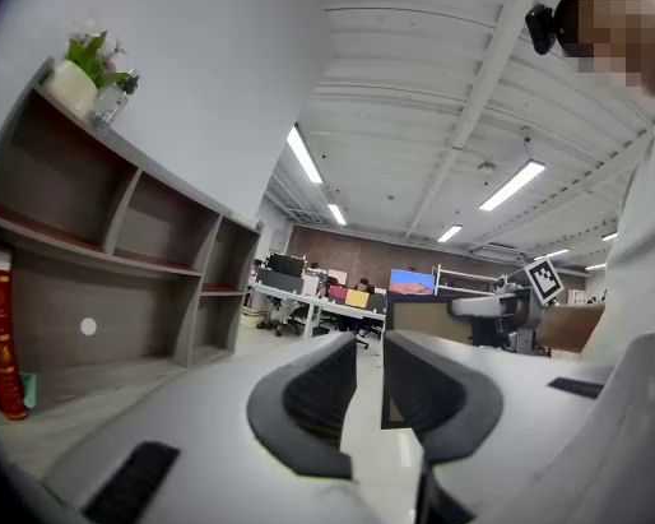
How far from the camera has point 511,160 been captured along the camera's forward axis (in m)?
1.465

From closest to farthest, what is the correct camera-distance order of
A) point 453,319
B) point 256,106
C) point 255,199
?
point 453,319
point 256,106
point 255,199

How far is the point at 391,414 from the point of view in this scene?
23.5 cm

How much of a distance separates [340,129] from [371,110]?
52.4cm

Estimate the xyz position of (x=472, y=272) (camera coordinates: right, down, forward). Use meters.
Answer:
(3.924, 0.374, 4.392)

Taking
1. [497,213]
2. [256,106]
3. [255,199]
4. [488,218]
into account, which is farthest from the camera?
[488,218]

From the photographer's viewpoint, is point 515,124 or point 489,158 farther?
point 489,158

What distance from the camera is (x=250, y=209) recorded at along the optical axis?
3.092ft

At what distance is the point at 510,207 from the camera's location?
7.683ft

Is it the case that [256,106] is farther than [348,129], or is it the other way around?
[348,129]

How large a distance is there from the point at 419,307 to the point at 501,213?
4013 millimetres

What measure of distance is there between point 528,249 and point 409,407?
6220mm

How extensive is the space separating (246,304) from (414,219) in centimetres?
383.0

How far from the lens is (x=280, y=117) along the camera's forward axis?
2.981 ft

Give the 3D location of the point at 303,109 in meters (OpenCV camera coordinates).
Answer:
(-0.336, -1.759, 1.848)

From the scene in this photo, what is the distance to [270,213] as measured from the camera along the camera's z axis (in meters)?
4.962

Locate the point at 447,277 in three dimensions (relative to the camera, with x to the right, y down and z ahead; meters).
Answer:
(3.181, 0.476, 4.525)

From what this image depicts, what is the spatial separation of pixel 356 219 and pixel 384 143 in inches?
109.18

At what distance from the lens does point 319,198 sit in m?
4.385

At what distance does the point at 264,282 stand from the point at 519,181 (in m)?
3.687

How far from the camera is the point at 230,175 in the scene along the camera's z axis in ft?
2.464

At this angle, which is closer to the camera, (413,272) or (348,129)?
(348,129)

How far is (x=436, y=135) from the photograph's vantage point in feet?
5.380
